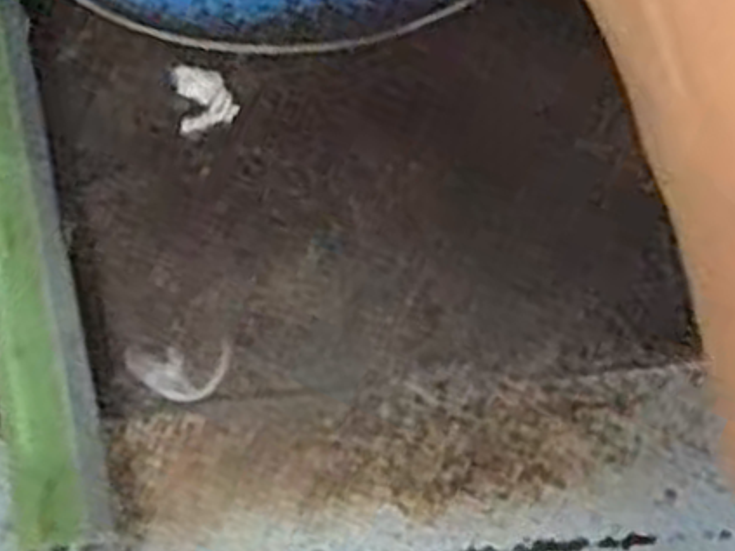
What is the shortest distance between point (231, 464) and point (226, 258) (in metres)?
0.062

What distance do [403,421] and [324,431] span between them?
0.021m

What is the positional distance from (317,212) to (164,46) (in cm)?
7.6

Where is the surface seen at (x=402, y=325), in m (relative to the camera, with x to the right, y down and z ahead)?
(0.009, 0.014, 0.357)

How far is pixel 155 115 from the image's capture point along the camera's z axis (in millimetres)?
385

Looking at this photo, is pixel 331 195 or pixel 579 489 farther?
pixel 331 195

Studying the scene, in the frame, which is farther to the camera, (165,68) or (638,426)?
(165,68)

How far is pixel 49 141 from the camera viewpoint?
1.212 feet

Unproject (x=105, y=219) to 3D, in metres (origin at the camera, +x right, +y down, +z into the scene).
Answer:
(-0.075, -0.016, 0.363)

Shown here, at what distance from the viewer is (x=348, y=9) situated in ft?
1.342

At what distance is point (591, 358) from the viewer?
354 mm

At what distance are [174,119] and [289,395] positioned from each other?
0.096m

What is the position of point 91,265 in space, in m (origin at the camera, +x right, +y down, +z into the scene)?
(-0.077, -0.003, 0.354)

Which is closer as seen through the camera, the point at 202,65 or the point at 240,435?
the point at 240,435

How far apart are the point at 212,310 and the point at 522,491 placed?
0.317 ft

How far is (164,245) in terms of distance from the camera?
0.363 metres

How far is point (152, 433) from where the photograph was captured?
1.105 feet

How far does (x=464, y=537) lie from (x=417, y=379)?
1.76 inches

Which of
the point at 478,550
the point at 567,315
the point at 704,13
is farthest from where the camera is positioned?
the point at 567,315

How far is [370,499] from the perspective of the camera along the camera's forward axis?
33.3 centimetres

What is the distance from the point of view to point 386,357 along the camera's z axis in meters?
0.352

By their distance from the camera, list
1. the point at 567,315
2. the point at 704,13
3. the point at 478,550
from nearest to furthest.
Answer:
the point at 704,13, the point at 478,550, the point at 567,315

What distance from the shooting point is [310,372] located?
349mm
